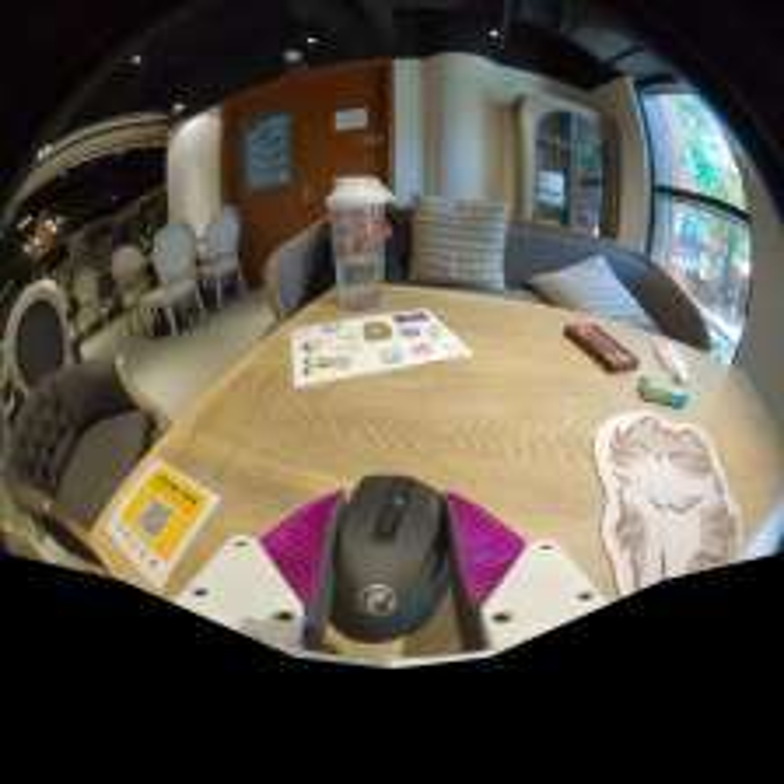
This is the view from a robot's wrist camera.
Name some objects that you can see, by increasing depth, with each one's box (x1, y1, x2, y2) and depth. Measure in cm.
- clear plastic bottle: [326, 178, 396, 312], 38.4 cm
- black red box: [564, 326, 640, 374], 38.5 cm
- white sticker sheet: [290, 308, 472, 388], 40.8 cm
- striped pillow: [528, 256, 662, 332], 102.4 cm
- striped pillow: [406, 196, 511, 290], 118.1 cm
- white chair: [140, 220, 206, 340], 179.6 cm
- white chair: [196, 206, 248, 308], 232.6 cm

